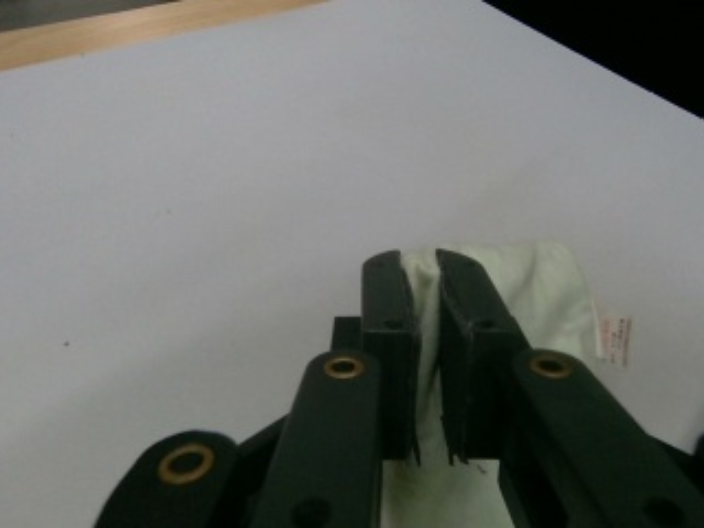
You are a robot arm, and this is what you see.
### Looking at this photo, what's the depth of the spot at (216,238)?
25.6 centimeters

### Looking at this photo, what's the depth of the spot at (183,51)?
36.8 centimeters

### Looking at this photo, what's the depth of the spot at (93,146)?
28.9 centimeters

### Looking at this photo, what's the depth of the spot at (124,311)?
22.1 centimeters

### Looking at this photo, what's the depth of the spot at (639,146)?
37.0 centimeters

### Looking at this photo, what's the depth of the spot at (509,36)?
46.9 centimeters

